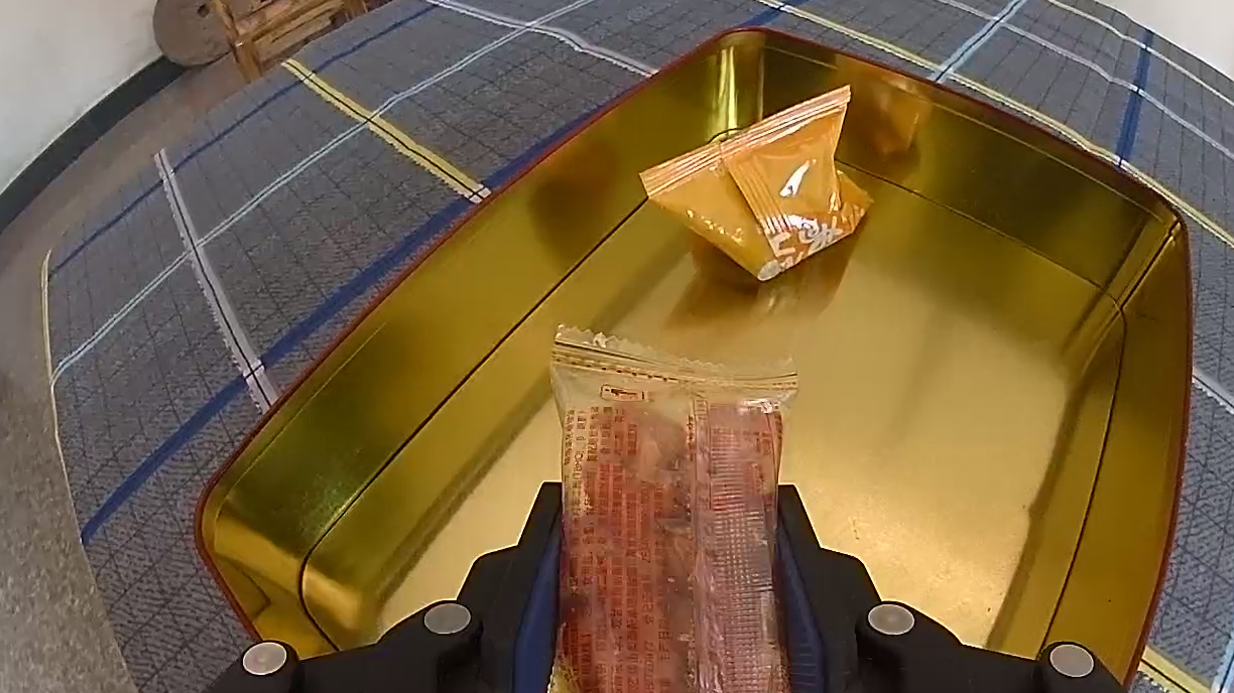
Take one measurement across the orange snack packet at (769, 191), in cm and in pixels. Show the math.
True span ≈ 4.4 cm
Edges: (743, 129), (799, 262)
Apparent span = √((799 - 743)² + (262 - 129)²) = 144 px
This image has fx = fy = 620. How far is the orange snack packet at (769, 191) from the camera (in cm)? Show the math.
Distance from the camera = focal length · true span / apparent span = 620 · 4.4 / 144 = 18.9 cm
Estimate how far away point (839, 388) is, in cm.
17.7
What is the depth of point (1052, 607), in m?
0.130
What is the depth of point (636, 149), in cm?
19.9
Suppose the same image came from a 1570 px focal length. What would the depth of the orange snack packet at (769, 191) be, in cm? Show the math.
Distance from the camera = focal length · true span / apparent span = 1570 · 4.4 / 144 = 48.0 cm
